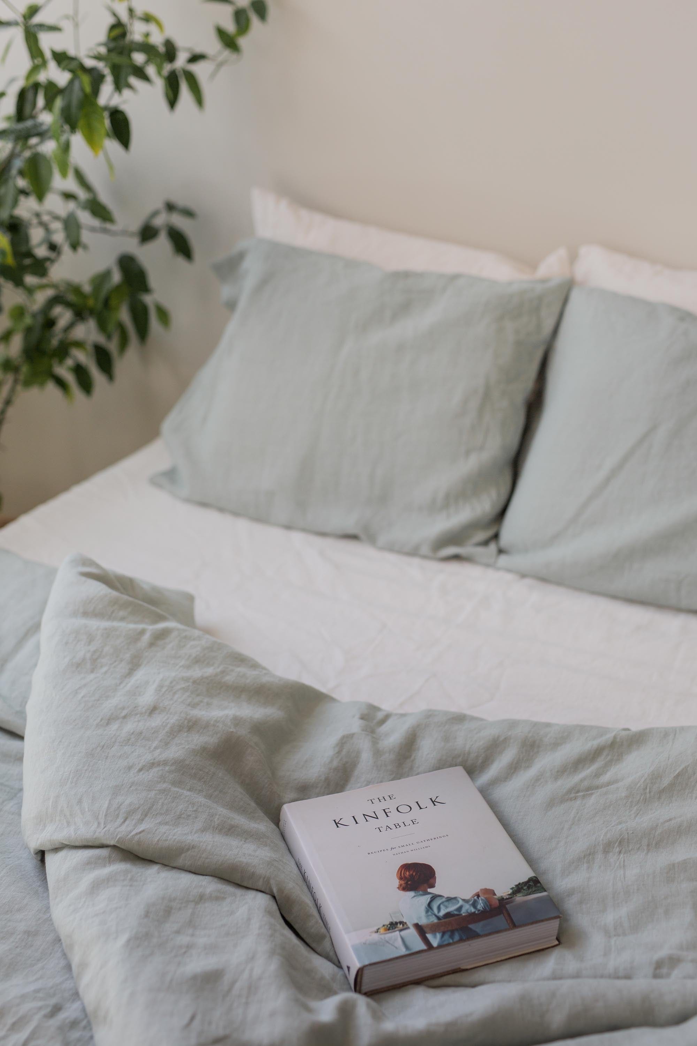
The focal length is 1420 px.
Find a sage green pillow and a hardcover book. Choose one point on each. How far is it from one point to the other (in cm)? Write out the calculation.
Sage green pillow: at (361, 400), depth ≈ 232.5 cm
Hardcover book: at (416, 880), depth ≈ 150.3 cm
Difference across the image ≈ 58.1 cm
Depth difference = 232.5 - 150.3 = 82.2 cm
Distance = √(difference across the image² + depth difference²) = √(58.1² + 82.2²) = 100.7 cm
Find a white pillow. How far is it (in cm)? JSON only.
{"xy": [387, 245], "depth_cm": 256.2}
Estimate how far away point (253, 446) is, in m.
2.397
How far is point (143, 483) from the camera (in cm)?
257.1
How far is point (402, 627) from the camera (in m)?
2.103
